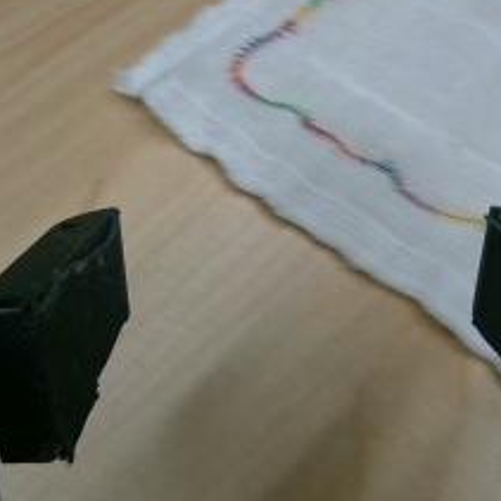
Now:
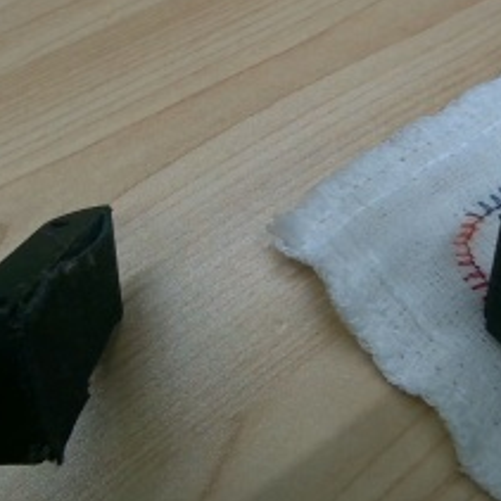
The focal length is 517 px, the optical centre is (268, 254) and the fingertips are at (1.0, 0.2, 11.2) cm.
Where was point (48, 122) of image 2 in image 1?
out of view
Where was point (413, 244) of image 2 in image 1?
[202, 76]
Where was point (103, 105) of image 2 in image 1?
[1, 33]
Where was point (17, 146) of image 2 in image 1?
out of view
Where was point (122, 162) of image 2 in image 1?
[18, 62]
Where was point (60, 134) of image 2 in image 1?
out of view
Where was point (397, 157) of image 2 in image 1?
[193, 32]
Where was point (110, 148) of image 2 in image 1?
[8, 55]
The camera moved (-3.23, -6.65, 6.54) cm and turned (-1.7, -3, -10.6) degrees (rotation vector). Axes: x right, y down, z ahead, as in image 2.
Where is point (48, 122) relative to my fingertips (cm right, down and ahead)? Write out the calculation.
Same point in image 1: out of view, so can't triangulate
Depth by eye ≈ 12.1 cm
Right of the camera = (x - centre x) * depth / focal length = (48 - 268) * 12.1 / 517 = -5.1 cm
Down from the camera = (y - centre y) * depth / focal length = (122 - 254) * 12.1 / 517 = -3.1 cm
Offset = (right, down, depth) - fingertips = (-5.1, -3.1, 12.1) - (1.0, 0.2, 11.2) = (-6.1, -3.3, 0.9) cm
Would closing now pinch that exact spot? no
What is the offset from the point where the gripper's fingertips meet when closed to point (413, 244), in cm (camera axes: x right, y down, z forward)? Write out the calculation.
Same point in image 1: (202, 76)
Lens distortion: small
Corrected for the turn = (202, 76) rotated by (1.7, 3, 10.6) degrees = (264, 53)
Disparity in y = 53 - 244 = -191 px
Pixels from centre = 53 - 254 = -201 px
Depth = (focal length * move down - pixels from centre * move ahead) / disparity = (517 * (-6.65) - (-201) * 6.54) / (-191) = (-3438.05 - (-1314.54)) / (-191) = -2123.51 / (-191) = 11.1 cm
Right of the camera = (x - centre x) * depth / focal length = (413 - 268) * 11.1 / 517 = 3.1 cm
Down from the camera = (y - centre y) * depth / focal length = (244 - 254) * 11.1 / 517 = -0.2 cm
Offset = (right, down, depth) - fingertips = (3.1, -0.2, 11.1) - (1.0, 0.2, 11.2) = (2.1, -0.4, -0.1) cm
Would closing now pinch that exact spot? maybe
